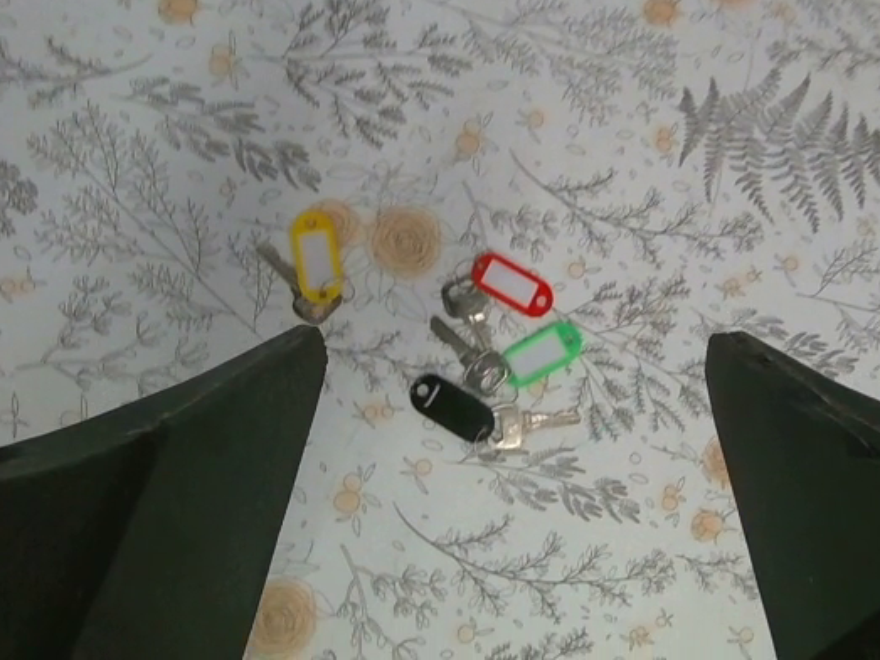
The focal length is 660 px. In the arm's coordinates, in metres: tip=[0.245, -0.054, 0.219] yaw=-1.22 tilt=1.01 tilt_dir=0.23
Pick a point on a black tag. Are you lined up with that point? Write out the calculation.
Black tag: pixel (436, 398)
Spot straight below the gripper: (441, 346)
Offset right in the image ≈ -0.002 m
Offset up in the image ≈ -0.027 m
Image right, in the arm's axes = (cos(yaw), sin(yaw)) = (cos(-1.22), sin(-1.22)) = (0.344, -0.939)
Image up, in the arm's axes = (-sin(yaw), cos(yaw)) = (0.939, 0.344)
Move = offset right × image right + offset up × image up = -0.002 × (0.344, -0.939) + (-0.027) × (0.939, 0.344) = (-0.026, -0.007) m
Target = tip + move = (0.245, -0.054) + (-0.026, -0.007) = (0.219, -0.061) m
Distance to move = √((-0.026)² + (-0.007)²) = 0.027 m
Lined up (within 0.02 m)? 0.027 ≥ 0.02, so no
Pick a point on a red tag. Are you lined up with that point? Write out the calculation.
Red tag: pixel (508, 282)
Spot straight below the gripper: (441, 346)
Offset right in the image ≈ 0.036 m
Offset up in the image ≈ 0.036 m
Image right, in the arm's axes = (cos(yaw), sin(yaw)) = (cos(-1.22), sin(-1.22)) = (0.344, -0.939)
Image up, in the arm's axes = (-sin(yaw), cos(yaw)) = (0.939, 0.344)
Move = offset right × image right + offset up × image up = 0.036 × (0.344, -0.939) + 0.036 × (0.939, 0.344) = (0.046, -0.021) m
Target = tip + move = (0.245, -0.054) + (0.046, -0.021) = (0.291, -0.075) m
Distance to move = √(0.046² + (-0.021)²) = 0.051 m
Lined up (within 0.02 m)? 0.051 ≥ 0.02, so no
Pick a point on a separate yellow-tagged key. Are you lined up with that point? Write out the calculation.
Separate yellow-tagged key: pixel (313, 238)
Spot straight below the gripper: (441, 346)
Offset right in the image ≈ -0.068 m
Offset up in the image ≈ 0.056 m
Image right, in the arm's axes = (cos(yaw), sin(yaw)) = (cos(-1.22), sin(-1.22)) = (0.344, -0.939)
Image up, in the arm's axes = (-sin(yaw), cos(yaw)) = (0.939, 0.344)
Move = offset right × image right + offset up × image up = -0.068 × (0.344, -0.939) + 0.056 × (0.939, 0.344) = (0.029, 0.083) m
Target = tip + move = (0.245, -0.054) + (0.029, 0.083) = (0.274, 0.029) m
Distance to move = √(0.029² + 0.083²) = 0.088 m
Lined up (within 0.02 m)? 0.088 ≥ 0.02, so no
